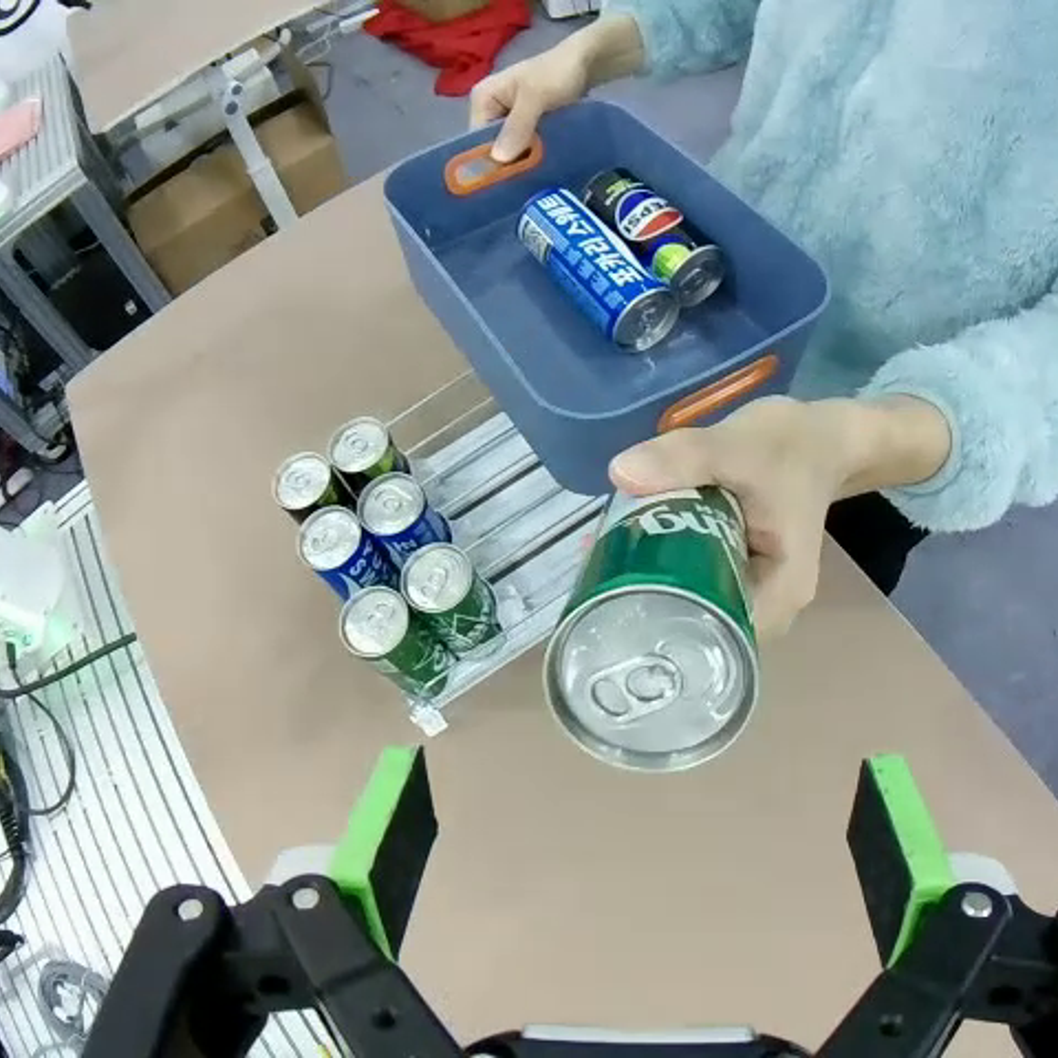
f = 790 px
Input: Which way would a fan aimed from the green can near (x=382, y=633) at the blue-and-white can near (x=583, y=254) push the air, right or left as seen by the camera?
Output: right
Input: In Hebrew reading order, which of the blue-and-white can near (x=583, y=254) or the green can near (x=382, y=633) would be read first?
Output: the blue-and-white can
